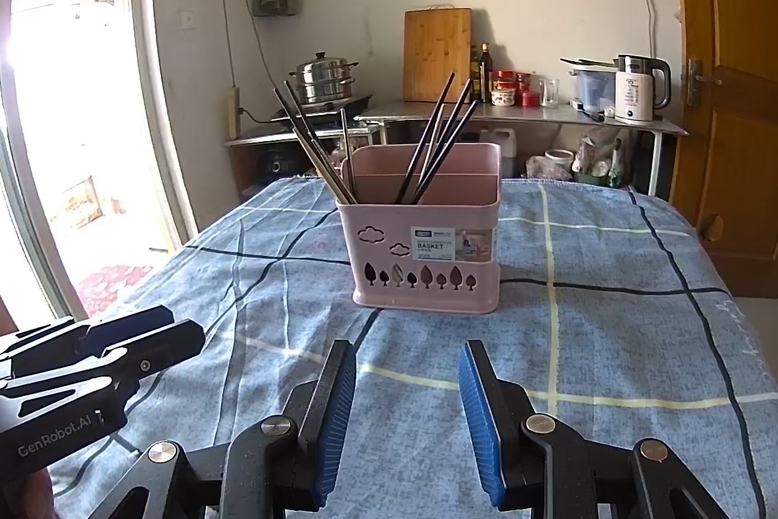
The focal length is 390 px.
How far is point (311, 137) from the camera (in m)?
0.332
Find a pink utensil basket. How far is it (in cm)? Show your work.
Pixel: (429, 255)
Edge pixels: (342, 227), (496, 228)
Apparent size = √((496 - 342)² + (228 - 227)²) = 154 px
Physical size ≈ 13.9 cm
Depth = focal length · physical size / apparent size = 390 · 13.9 / 154 = 35.2 cm
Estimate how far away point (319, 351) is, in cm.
32.7
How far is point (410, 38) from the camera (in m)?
1.541
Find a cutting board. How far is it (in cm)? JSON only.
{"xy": [436, 35], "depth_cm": 149.0}
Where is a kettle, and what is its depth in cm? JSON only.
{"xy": [637, 105], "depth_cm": 103.4}
